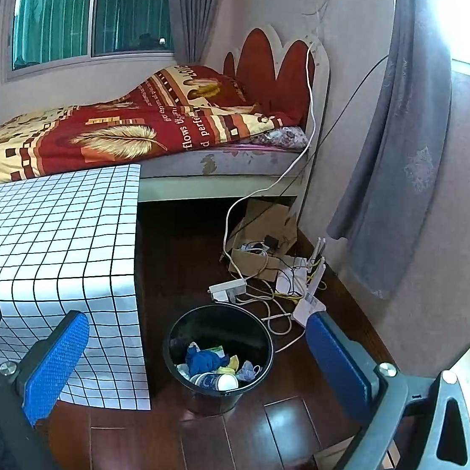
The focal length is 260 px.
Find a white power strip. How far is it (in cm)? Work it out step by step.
Position in the image: (228, 289)
Edge pixels: (211, 297), (246, 288)
Apparent size = sqrt((246 - 211)^2 + (297 - 288)^2) = 36 px
Real size ≈ 13.2 cm
Depth = focal length * real size / apparent size = 260 * 13.2 / 36 = 95.3 cm
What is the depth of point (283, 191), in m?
1.067
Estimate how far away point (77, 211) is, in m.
0.557
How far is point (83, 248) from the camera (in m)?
0.444
